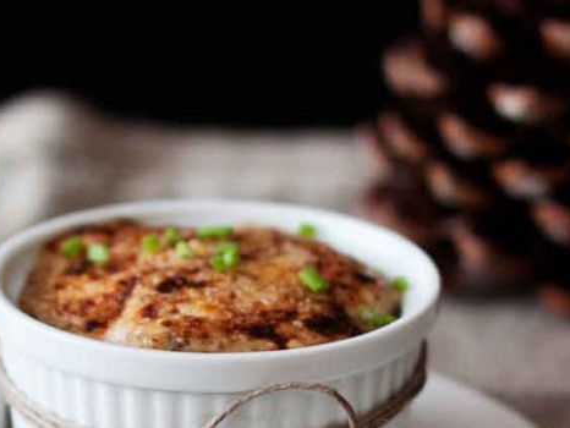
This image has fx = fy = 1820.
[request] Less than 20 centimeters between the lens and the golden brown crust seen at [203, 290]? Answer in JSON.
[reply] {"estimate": false}
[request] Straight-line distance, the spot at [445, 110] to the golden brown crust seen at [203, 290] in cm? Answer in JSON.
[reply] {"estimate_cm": 14.6}
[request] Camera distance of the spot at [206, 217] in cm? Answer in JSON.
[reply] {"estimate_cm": 41.2}
